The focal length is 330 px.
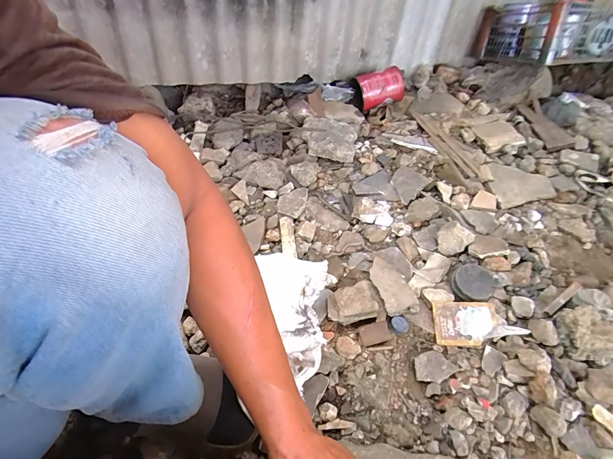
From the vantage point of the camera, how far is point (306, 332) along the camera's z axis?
0.465m

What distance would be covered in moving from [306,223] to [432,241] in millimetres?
258

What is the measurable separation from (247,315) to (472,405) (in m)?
0.398

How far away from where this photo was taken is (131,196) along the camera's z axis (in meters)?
0.157

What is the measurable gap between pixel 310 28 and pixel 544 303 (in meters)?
0.871

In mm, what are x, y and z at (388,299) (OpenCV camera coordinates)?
(143, 122, 574)

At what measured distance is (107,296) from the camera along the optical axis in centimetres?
15.5

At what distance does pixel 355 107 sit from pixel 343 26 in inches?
9.14

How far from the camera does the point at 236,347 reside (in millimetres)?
286

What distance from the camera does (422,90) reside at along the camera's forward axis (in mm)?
981

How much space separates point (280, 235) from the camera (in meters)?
0.678

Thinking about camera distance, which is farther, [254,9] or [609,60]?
[609,60]

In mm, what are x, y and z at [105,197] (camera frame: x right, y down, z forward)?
(-90, -14, 148)

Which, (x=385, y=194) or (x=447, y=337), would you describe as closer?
(x=447, y=337)

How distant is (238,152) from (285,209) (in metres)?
0.251

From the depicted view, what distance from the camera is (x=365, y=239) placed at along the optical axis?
685 millimetres

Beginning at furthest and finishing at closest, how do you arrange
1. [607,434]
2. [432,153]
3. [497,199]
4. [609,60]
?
[609,60] > [432,153] > [497,199] > [607,434]

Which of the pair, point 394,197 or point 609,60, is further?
point 609,60

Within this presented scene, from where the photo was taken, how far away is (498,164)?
0.800 metres

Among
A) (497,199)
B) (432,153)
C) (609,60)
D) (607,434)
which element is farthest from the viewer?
(609,60)

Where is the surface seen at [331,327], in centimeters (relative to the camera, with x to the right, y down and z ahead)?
(4.3, 16.9, 56.3)

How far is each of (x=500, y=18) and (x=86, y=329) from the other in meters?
1.276

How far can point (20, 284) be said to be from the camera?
0.133 m
